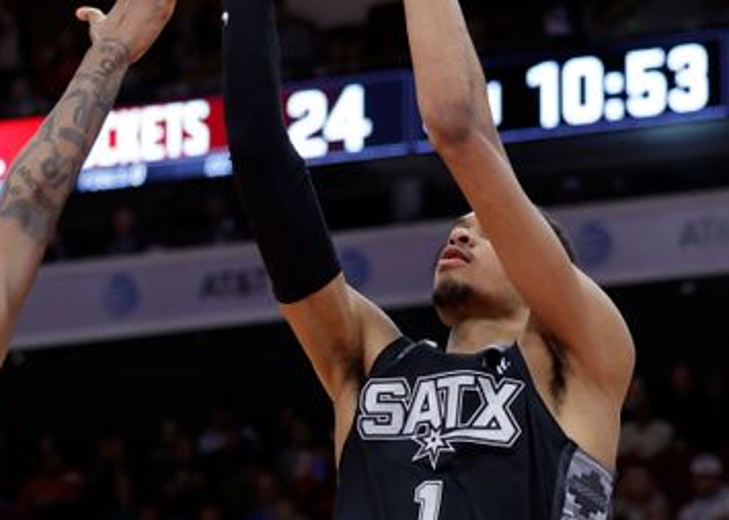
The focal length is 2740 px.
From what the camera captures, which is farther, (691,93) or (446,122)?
(691,93)

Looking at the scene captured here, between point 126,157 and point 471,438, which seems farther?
point 126,157

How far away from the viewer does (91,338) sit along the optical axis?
24943mm

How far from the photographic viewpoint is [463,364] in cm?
541

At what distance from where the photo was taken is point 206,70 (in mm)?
25594

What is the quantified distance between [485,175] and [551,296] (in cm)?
28

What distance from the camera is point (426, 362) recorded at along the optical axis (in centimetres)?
546

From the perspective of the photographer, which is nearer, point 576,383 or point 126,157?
point 576,383

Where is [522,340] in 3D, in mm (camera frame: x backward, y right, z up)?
(-5525, 317, -160)

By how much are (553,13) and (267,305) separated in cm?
373

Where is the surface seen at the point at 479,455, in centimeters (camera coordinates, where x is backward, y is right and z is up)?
(-526, 22, -37)

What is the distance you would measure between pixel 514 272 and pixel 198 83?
20.1 metres

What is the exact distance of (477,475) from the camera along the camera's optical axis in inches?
206

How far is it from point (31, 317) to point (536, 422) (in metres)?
20.3

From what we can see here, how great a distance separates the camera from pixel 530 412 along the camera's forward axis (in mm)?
5309

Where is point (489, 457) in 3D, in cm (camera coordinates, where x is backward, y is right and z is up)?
(-525, 24, -38)

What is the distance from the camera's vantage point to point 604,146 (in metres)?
24.0

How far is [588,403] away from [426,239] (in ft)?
60.9

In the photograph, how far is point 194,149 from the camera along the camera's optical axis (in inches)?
976

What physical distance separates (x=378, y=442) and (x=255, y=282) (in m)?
19.0

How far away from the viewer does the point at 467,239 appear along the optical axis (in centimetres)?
563
